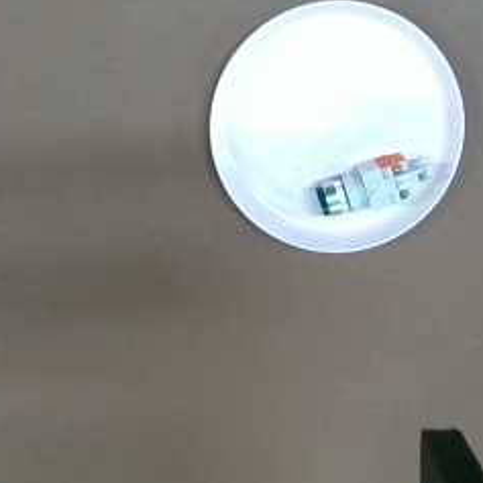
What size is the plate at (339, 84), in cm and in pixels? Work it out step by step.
Real size ≈ 18.6 cm
Opposite edges: (210, 126), (463, 126)
Apparent size = 463 - 210 = 253 px
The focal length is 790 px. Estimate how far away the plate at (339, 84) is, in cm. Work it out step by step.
Depth = focal length * real size / apparent size = 790 * 18.6 / 253 = 58.1 cm
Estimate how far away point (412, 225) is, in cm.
58.3
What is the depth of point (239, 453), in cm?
63.6
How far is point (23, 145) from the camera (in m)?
0.601
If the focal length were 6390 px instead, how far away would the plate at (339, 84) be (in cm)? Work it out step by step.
Depth = focal length * real size / apparent size = 6390 * 18.6 / 253 = 469.8 cm
